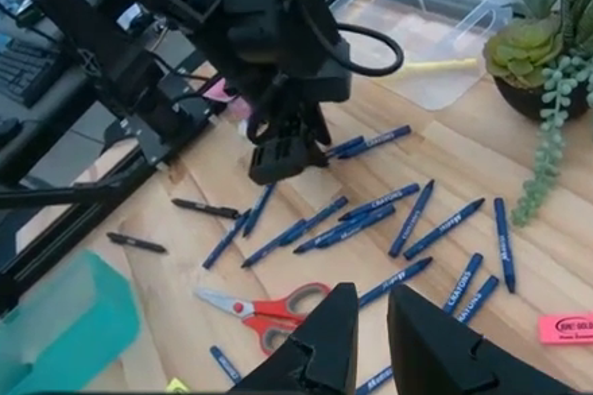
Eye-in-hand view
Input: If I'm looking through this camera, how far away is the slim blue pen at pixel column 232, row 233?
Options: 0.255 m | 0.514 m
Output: 0.514 m
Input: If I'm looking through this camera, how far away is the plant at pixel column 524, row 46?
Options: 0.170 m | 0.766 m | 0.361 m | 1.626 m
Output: 0.361 m
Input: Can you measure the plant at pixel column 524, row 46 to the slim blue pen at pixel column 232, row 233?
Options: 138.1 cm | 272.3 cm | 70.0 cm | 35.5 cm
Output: 35.5 cm
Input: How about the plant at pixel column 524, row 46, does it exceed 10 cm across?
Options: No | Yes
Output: No
